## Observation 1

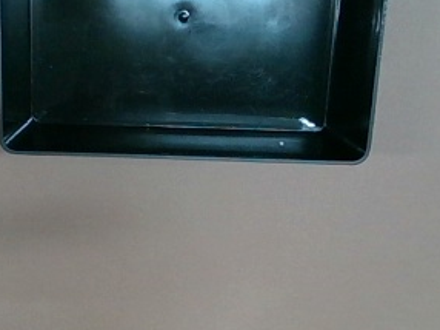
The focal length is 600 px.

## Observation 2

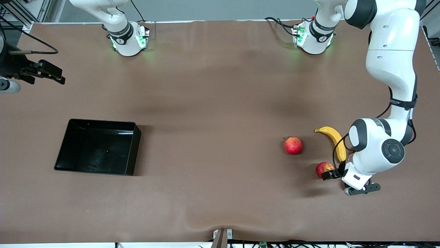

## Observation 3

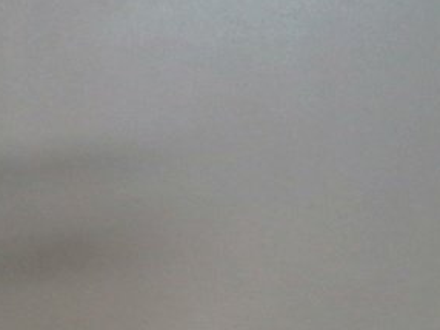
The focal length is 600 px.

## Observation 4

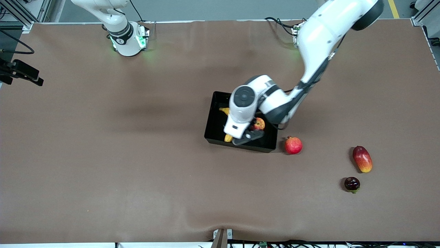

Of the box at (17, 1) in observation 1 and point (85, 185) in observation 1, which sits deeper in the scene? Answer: Point (85, 185) in observation 1.
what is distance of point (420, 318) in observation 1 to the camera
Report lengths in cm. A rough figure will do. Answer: 69cm.
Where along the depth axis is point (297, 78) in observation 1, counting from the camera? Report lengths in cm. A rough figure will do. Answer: 61cm.
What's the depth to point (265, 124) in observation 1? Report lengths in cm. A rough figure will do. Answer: 62cm.
